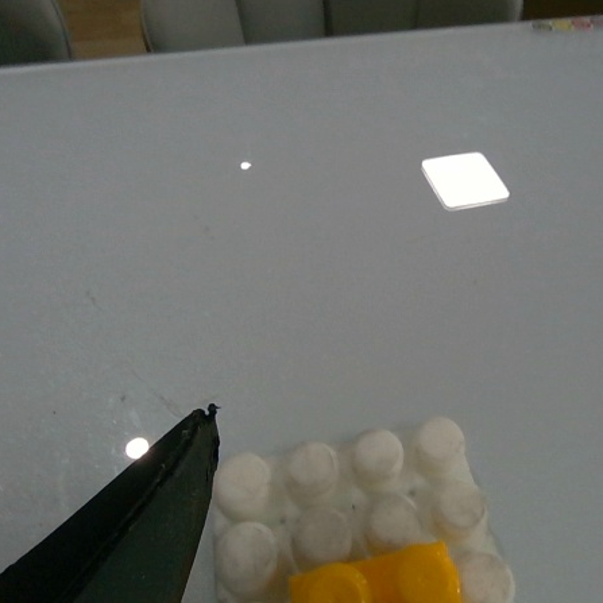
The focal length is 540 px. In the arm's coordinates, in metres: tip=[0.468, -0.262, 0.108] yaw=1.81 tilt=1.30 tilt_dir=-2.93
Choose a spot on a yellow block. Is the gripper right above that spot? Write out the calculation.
Yellow block: at (374, 579)
Where the gripper would land: (352, 585)
Error right in the image ≈ 0.008 m
Error up in the image ≈ 0.004 m
Image right, in the arm's axes = (cos(yaw), sin(yaw)) = (cos(1.81), sin(1.81)) = (-0.237, 0.972)
Image up, in the arm's axes = (-sin(yaw), cos(yaw)) = (-0.972, -0.237)
Move = error right * image right + error up * image up = 0.008 * (-0.237, 0.972) + 0.004 * (-0.972, -0.237) = (-0.006, 0.007) m
Goal = tip + move = (0.468, -0.262) + (-0.006, 0.007) = (0.462, -0.255) m
Distance to move = sqrt((-0.006)^2 + 0.007^2) = 0.009 m
Lined up (within 0.02 m)? 0.009 < 0.02, so yes
